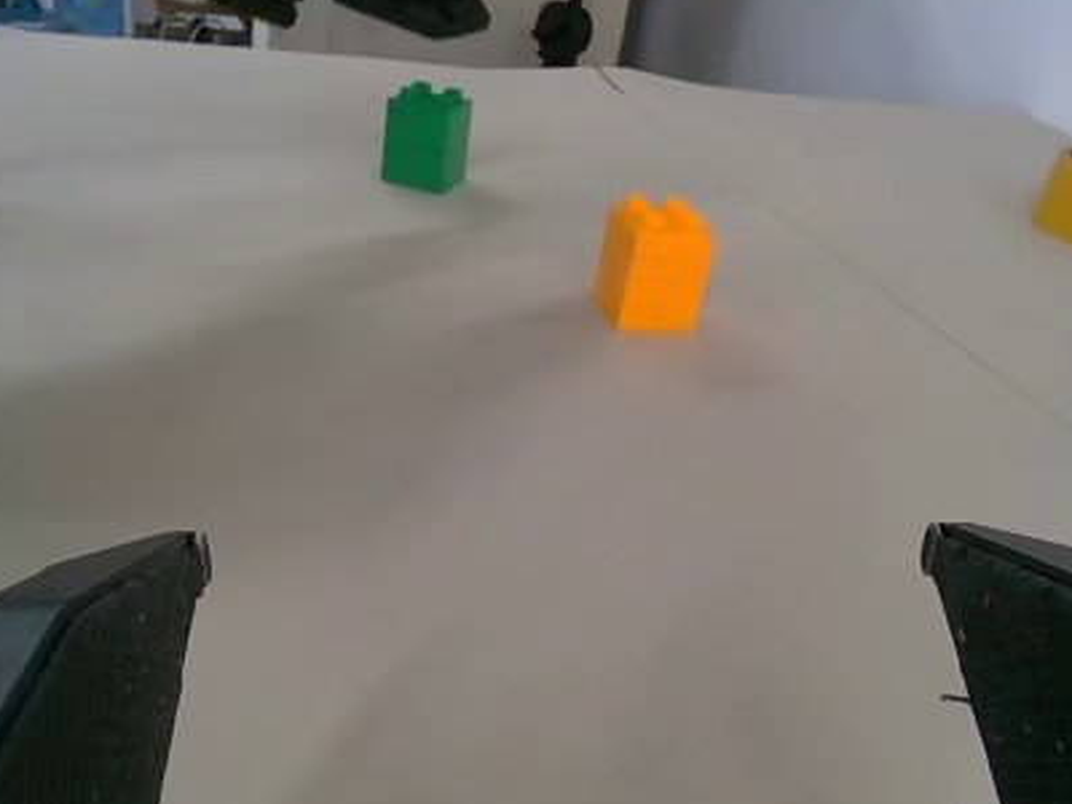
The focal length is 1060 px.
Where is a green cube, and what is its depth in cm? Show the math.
Pixel: (427, 124)
Endpoints: (422, 188), (431, 87)
Span in pixels = √((431 - 422)² + (188 - 87)²) = 101 px
Real span ≈ 4.6 cm
Depth = focal length × real span / span in pixels = 1060 × 4.6 / 101 = 48.3 cm
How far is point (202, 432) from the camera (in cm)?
28.8
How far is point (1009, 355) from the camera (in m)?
0.42
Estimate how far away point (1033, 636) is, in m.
0.09
